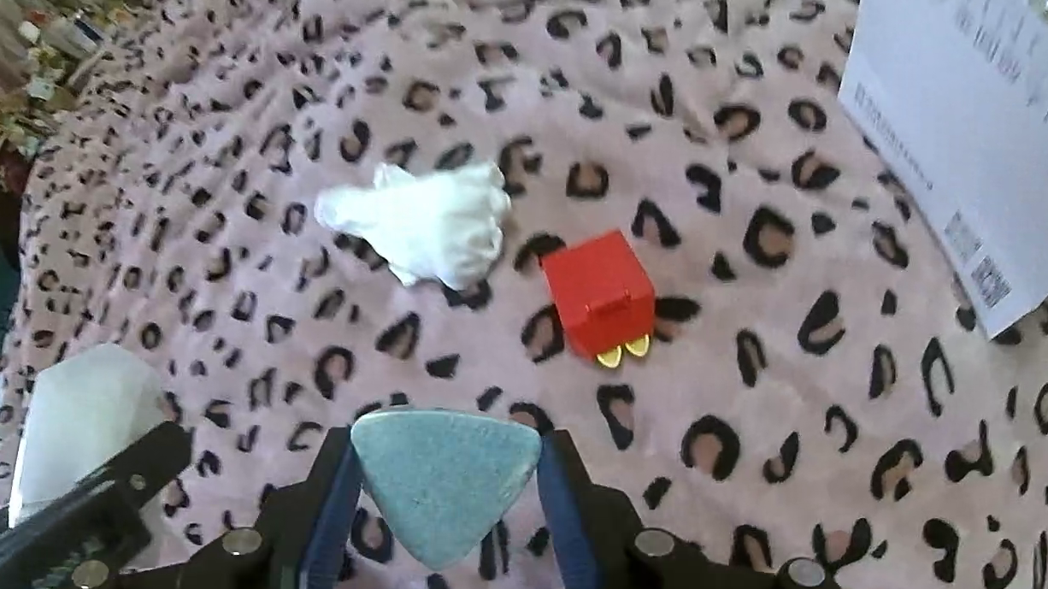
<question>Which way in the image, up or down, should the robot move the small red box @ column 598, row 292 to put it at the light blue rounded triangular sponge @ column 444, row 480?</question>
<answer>Down.</answer>
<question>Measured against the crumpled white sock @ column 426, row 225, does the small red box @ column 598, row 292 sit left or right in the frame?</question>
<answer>Right.</answer>
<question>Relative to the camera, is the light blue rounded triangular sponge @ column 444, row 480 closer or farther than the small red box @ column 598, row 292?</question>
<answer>Closer.</answer>
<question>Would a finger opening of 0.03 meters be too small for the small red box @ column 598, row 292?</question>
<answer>Yep.</answer>
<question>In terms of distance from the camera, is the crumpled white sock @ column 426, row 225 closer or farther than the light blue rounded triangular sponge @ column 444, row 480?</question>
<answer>Farther.</answer>
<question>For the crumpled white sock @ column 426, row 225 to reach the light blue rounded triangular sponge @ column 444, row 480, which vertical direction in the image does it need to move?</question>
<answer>Down.</answer>
